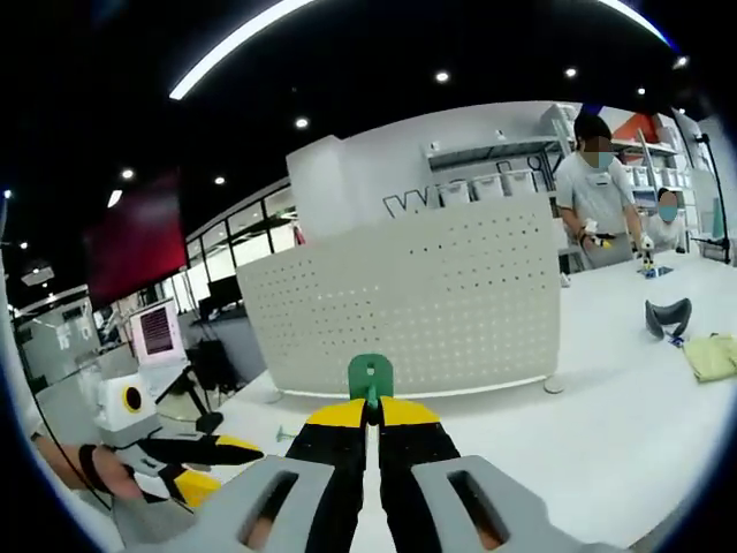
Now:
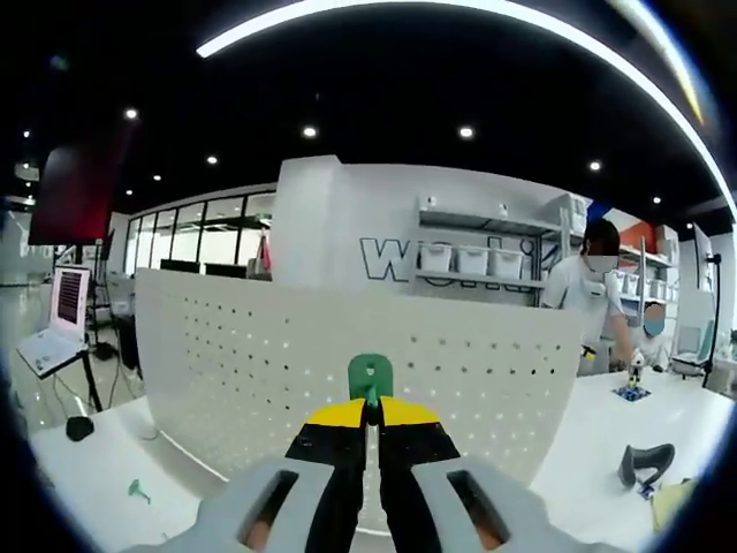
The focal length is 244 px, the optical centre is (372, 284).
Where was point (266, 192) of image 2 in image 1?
[280, 189]
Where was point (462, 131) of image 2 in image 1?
[438, 77]
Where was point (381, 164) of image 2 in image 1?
[377, 128]
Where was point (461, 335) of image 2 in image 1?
[474, 220]
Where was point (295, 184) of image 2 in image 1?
[305, 172]
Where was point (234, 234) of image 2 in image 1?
[264, 237]
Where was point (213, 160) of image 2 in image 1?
[221, 180]
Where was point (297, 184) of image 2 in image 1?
[307, 172]
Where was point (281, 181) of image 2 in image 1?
[292, 173]
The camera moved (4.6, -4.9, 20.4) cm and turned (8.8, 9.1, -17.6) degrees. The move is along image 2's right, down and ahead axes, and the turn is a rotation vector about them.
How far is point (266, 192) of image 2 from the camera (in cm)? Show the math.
In image 1: (280, 189)
Lens distortion: too large to triangulate
Estimated depth ≈ 344.4 cm
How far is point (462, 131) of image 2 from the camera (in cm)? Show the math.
In image 1: (438, 77)
Lens distortion: too large to triangulate
Estimated depth ≈ 188.0 cm
